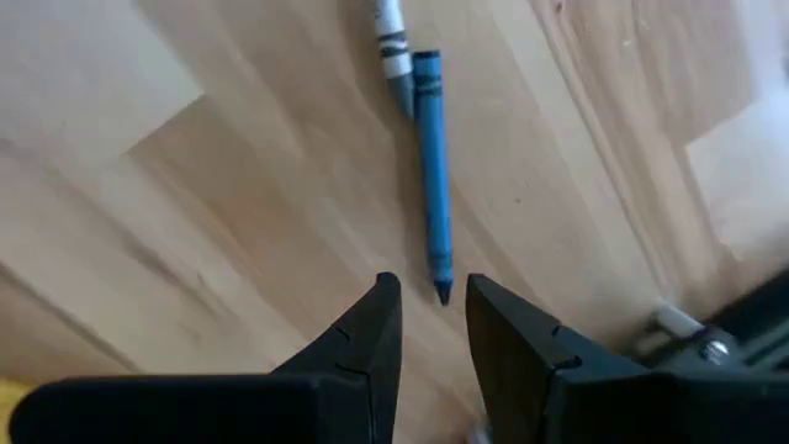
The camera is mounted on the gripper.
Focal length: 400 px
* **gripper line-up move for the blue crayon at pixel (432, 173) (centimetres; count right and down as positive):** -0.1, -2.3
